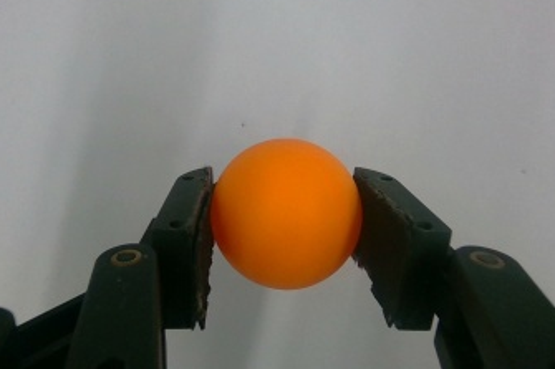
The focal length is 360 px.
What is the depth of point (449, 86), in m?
0.17
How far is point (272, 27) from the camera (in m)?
0.18
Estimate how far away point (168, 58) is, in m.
0.18
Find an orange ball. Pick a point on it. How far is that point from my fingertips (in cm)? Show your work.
Where the fingertips would meet: at (282, 197), depth ≈ 11.4 cm
Orange ball: at (287, 204), depth ≈ 7.7 cm
Forward = object depth − fingertip depth = 7.7 − 11.4 = -3.7 cm
Right of the fingertips ≈ -0.2 cm
Down from the fingertips ≈ -0.1 cm
Total distance = √(forward² + right² + down²) = √((-3.7)² + (-0.2)² + (-0.1)²) = 3.7 cm
